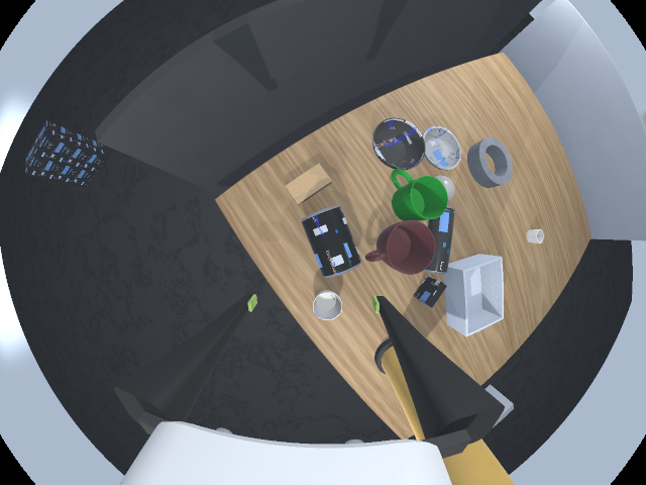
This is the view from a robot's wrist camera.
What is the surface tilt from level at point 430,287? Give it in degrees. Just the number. 89
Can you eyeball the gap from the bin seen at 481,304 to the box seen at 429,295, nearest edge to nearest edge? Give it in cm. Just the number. 3
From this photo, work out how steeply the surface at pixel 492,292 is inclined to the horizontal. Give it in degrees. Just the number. 90
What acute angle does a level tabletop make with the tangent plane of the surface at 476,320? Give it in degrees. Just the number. 90
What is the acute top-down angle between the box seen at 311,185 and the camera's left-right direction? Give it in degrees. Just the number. 35
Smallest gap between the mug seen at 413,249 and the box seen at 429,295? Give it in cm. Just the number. 6
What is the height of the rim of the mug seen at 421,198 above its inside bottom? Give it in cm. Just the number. 9
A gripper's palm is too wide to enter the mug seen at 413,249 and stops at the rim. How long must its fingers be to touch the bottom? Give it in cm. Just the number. 9
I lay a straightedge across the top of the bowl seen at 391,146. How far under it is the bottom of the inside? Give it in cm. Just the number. 4
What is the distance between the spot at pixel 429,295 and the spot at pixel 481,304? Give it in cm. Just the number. 20
